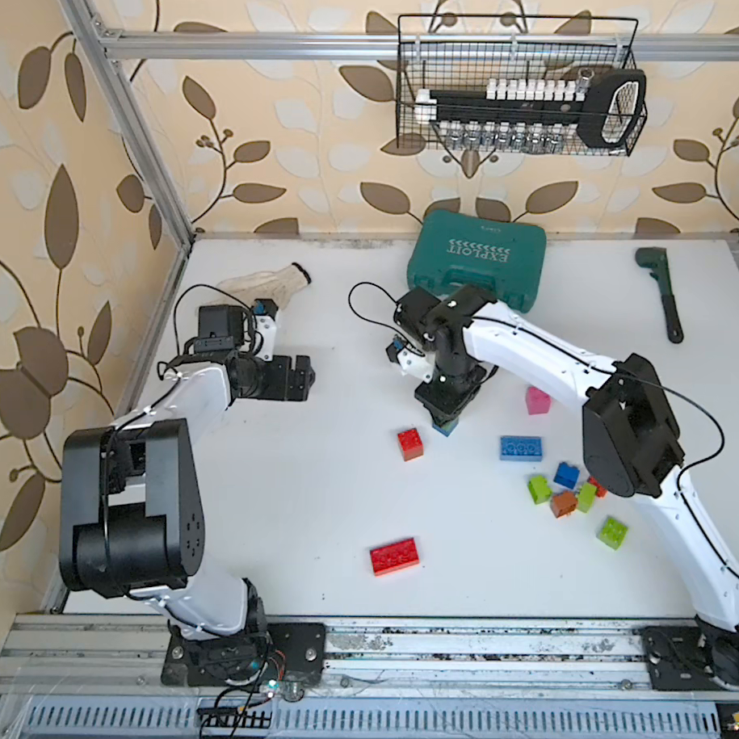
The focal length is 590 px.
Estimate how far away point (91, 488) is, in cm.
46.6
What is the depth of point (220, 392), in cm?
65.2
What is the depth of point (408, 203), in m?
1.208
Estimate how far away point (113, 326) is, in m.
1.018
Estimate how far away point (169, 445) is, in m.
0.478
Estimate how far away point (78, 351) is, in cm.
92.5
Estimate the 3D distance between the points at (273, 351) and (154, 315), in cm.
44.0
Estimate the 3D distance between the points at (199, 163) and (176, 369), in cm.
59.1
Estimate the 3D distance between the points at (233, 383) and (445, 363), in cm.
27.9
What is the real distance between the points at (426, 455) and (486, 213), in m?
0.532
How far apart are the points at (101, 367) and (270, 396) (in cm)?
33.0
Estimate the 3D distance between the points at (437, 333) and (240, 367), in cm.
24.0
